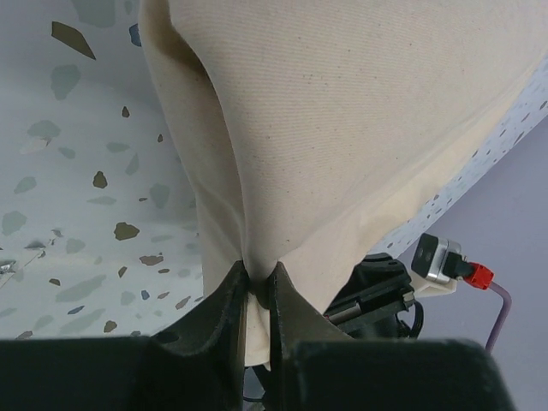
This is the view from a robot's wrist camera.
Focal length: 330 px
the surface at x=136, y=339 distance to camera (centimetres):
3
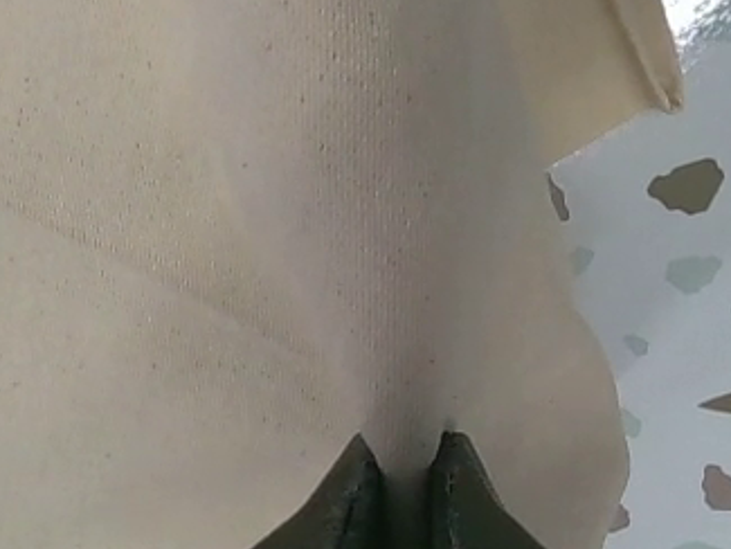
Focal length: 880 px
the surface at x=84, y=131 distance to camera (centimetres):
18
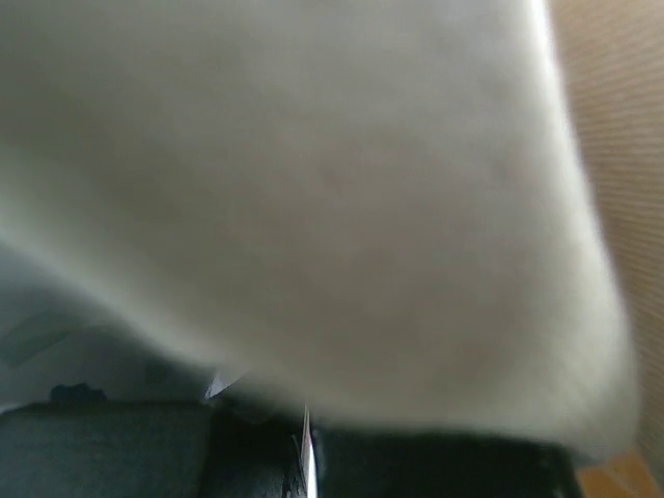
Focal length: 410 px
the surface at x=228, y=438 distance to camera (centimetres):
4
